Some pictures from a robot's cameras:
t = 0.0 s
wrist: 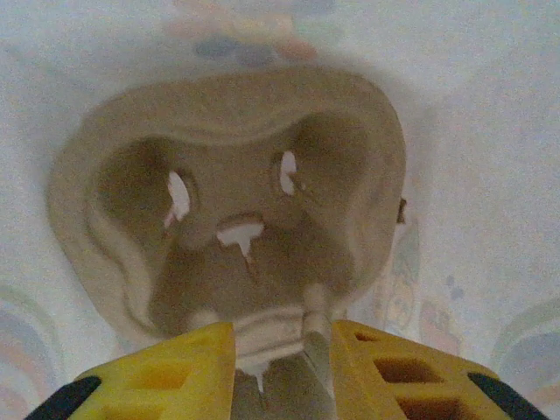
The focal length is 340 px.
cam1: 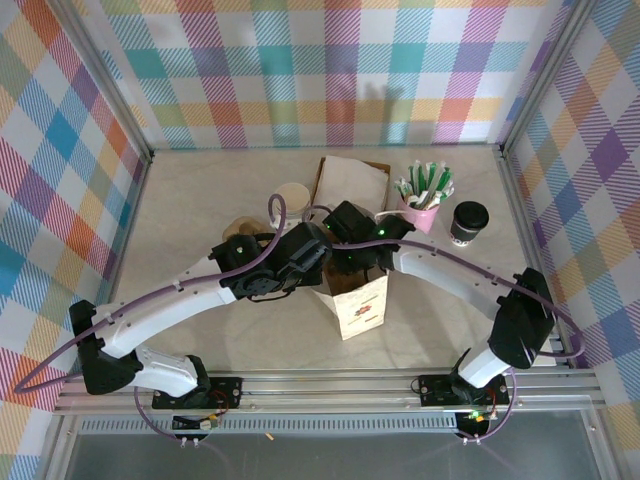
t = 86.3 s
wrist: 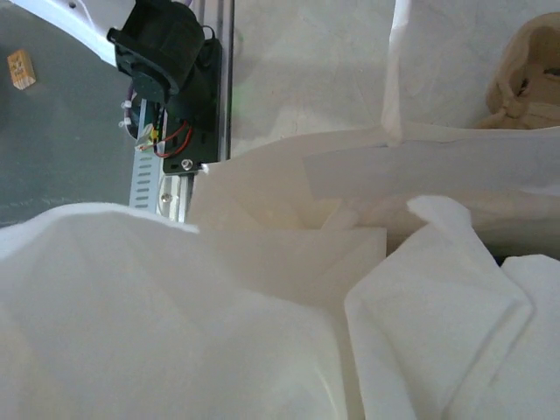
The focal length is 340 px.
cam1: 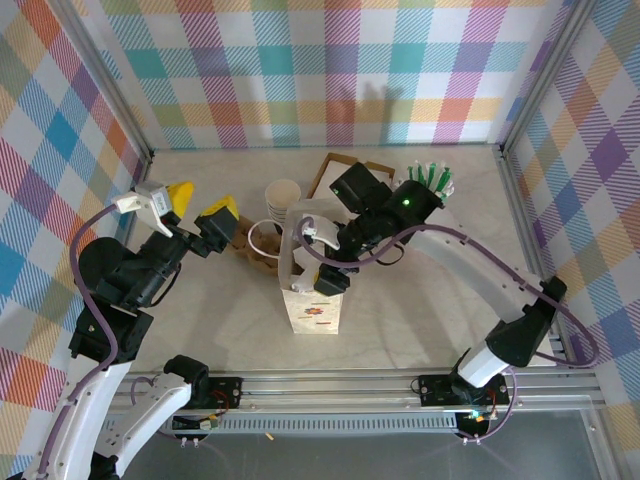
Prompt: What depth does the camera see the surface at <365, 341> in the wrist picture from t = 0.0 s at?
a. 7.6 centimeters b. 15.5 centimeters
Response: a. 7.6 centimeters

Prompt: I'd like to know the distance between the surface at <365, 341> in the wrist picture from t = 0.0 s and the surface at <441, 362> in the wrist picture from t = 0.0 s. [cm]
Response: 1.6 centimeters

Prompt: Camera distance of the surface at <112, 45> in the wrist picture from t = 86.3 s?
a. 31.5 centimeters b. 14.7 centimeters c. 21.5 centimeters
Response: a. 31.5 centimeters

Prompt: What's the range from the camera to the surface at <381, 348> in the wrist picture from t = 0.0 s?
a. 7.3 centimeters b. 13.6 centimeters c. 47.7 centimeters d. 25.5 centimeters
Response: a. 7.3 centimeters

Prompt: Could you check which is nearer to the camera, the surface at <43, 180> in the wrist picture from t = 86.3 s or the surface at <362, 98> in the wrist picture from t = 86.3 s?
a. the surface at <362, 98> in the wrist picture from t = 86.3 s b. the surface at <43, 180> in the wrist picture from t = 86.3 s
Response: a. the surface at <362, 98> in the wrist picture from t = 86.3 s

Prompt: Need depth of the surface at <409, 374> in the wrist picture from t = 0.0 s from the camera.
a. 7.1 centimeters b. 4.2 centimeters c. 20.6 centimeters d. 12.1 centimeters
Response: a. 7.1 centimeters

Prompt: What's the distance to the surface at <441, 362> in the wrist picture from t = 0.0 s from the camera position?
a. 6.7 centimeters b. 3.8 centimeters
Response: a. 6.7 centimeters

